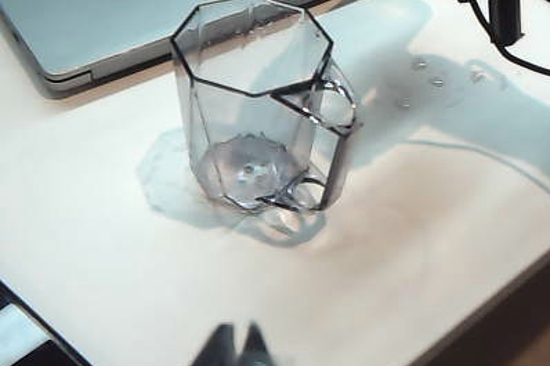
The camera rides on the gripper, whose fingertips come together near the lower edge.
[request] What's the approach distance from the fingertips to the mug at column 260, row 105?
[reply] Still 19.0 cm.
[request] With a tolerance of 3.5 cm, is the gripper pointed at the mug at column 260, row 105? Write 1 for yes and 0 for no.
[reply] 0
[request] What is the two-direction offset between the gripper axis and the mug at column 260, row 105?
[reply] Move 1.1 cm to the left and 6.5 cm down.
